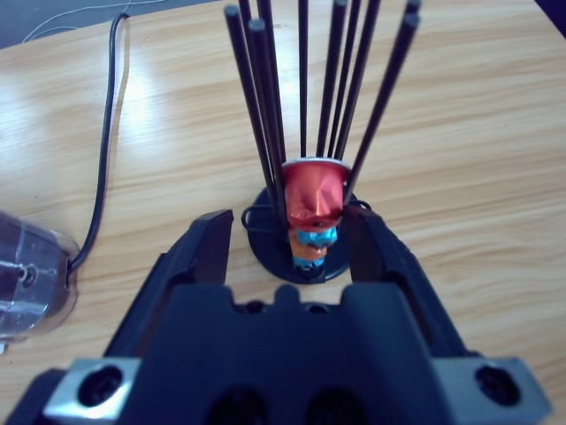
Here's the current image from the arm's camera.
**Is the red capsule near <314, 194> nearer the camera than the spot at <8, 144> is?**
yes

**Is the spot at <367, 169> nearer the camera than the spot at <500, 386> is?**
no

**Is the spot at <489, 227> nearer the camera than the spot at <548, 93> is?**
yes

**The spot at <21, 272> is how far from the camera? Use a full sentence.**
The z-distance from the camera to the spot at <21, 272> is 18.8 centimetres.

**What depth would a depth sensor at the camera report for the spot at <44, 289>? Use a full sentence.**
The range from the camera to the spot at <44, 289> is 20.5 centimetres.

